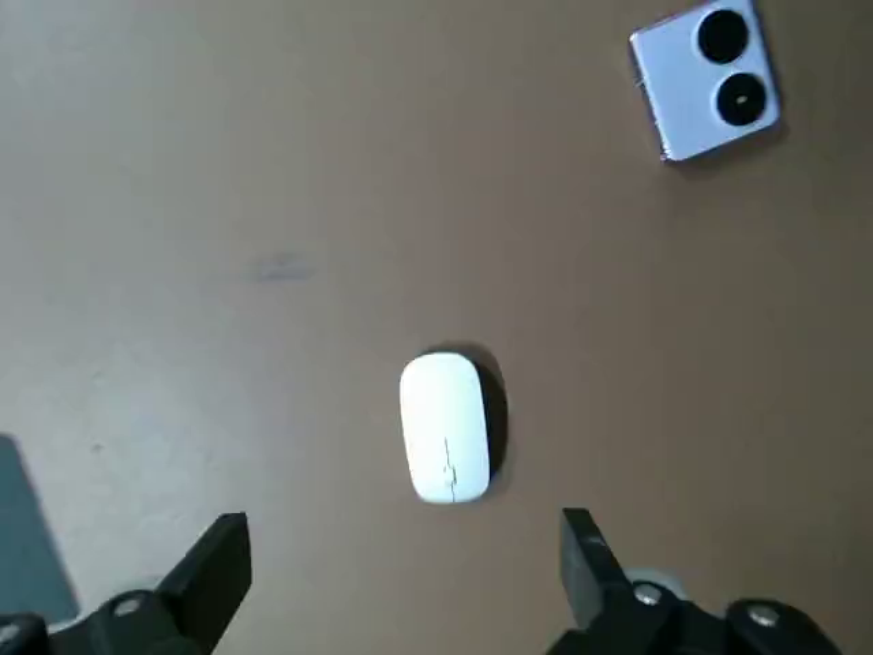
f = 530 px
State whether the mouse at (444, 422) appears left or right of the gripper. Pretty sure it's right.
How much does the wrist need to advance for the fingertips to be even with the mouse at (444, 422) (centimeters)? 21.1 centimeters or so.
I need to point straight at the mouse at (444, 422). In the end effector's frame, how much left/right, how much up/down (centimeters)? It's 1.2 centimeters right and 3.5 centimeters down in the gripper's frame.
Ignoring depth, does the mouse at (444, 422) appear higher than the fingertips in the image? Yes.
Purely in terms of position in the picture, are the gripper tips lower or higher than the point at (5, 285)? The gripper tips are lower in the picture.
